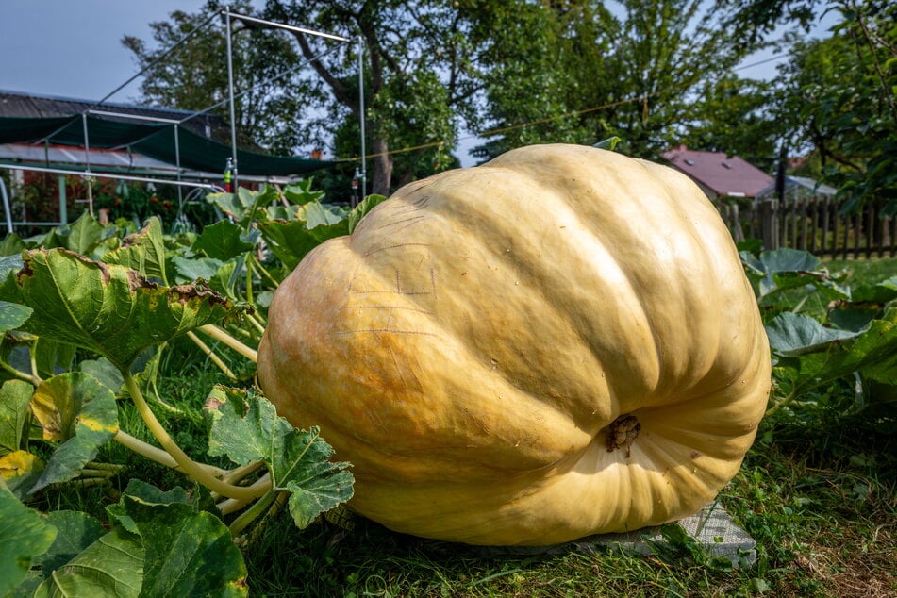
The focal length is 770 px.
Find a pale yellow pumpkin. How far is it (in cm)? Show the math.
Location: (526, 352)
Edges: (258, 363), (764, 337)
Span in the image = √((764 - 258)² + (363 - 337)²) = 507 px
Actual span ≈ 111.0 cm
Depth = focal length × actual span / span in the image = 770 × 111.0 / 507 = 168.6 cm
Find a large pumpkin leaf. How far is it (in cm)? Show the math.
Location: (279, 451)
Edges: (209, 396), (343, 502)
Span in the image = √((343 - 209)² + (502 - 396)²) = 171 px
Actual span ≈ 34.5 cm
Depth = focal length × actual span / span in the image = 770 × 34.5 / 171 = 155.4 cm
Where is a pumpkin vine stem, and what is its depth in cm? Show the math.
Location: (180, 453)
Edges: (122, 373), (252, 498)
Span in the image = √((252 - 122)² + (498 - 373)²) = 180 px
Actual span ≈ 41.4 cm
Depth = focal length × actual span / span in the image = 770 × 41.4 / 180 = 177.1 cm
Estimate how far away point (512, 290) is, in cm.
164.1
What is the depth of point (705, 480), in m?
1.909
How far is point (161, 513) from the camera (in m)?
1.441
